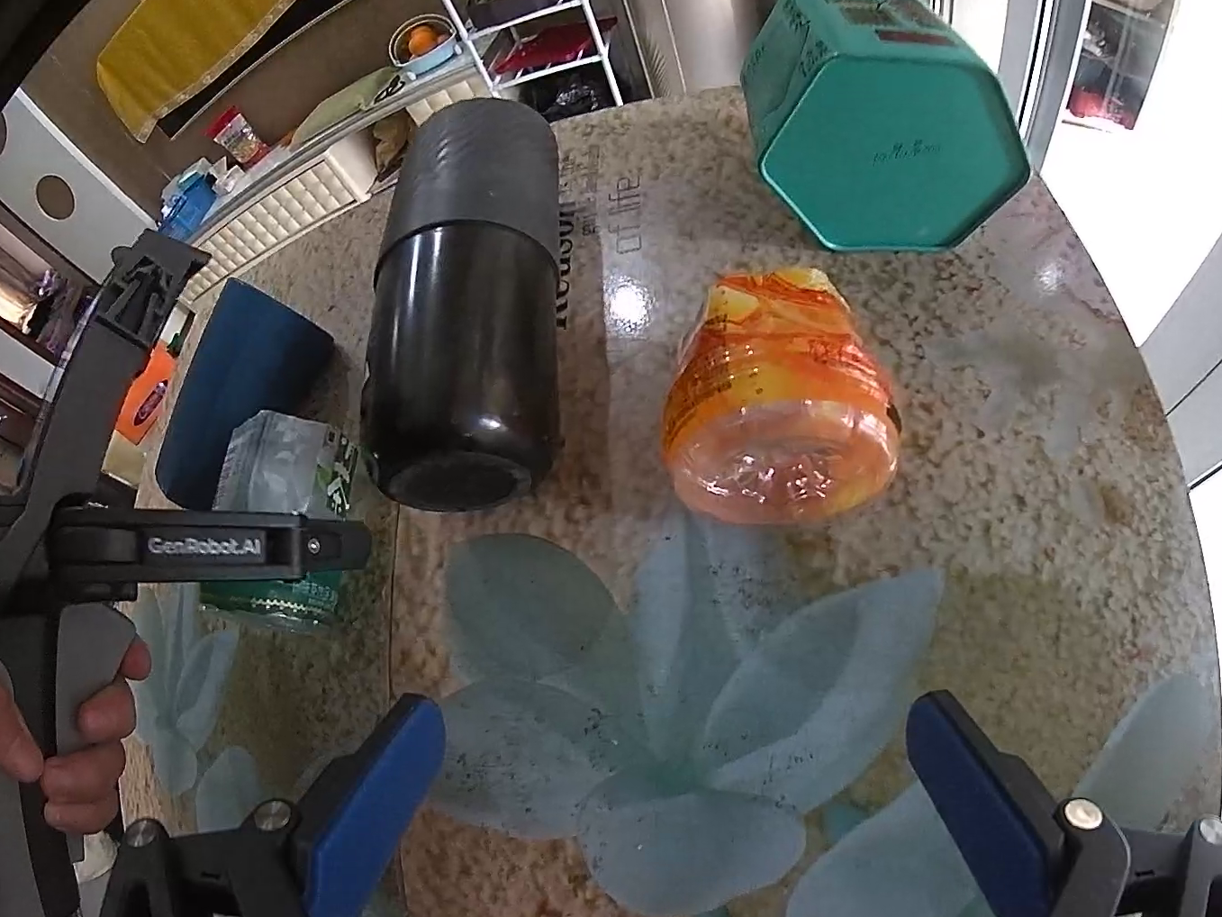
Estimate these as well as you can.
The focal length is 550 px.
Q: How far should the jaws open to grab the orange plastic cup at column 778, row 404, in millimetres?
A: Approximately 57 millimeters
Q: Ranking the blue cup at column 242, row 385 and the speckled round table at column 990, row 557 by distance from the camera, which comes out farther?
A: The blue cup
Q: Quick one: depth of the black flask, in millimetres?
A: Approximately 149 millimeters
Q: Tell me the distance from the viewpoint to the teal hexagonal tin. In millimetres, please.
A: Approximately 134 millimeters
